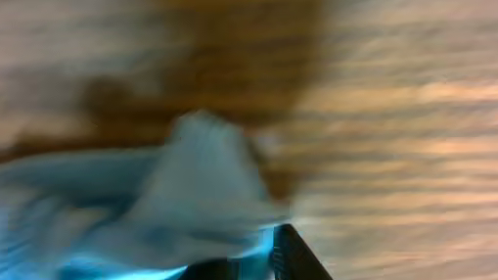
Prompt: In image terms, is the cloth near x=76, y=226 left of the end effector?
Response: yes

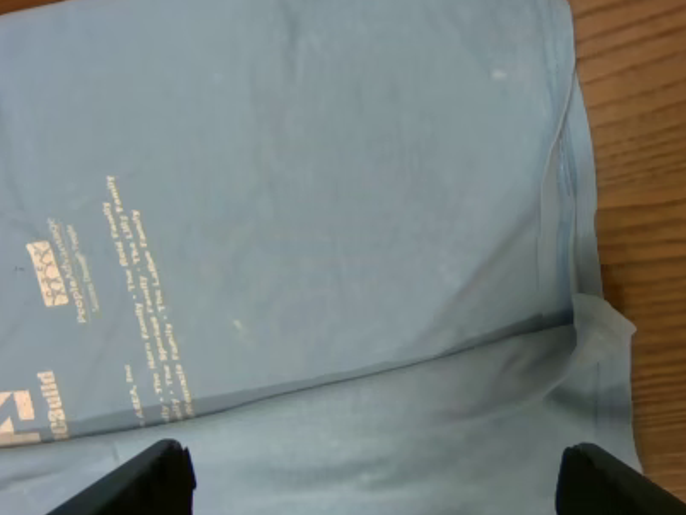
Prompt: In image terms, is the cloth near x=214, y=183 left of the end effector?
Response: yes

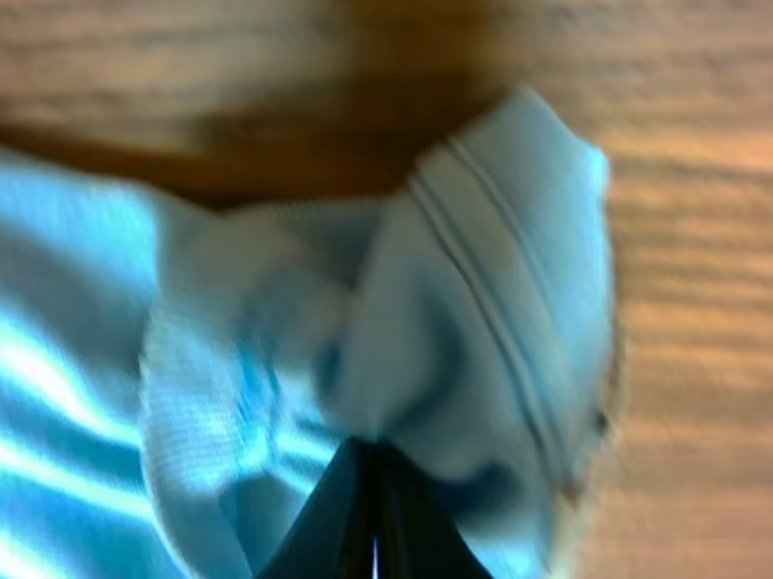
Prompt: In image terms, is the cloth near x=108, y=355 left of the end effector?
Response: yes

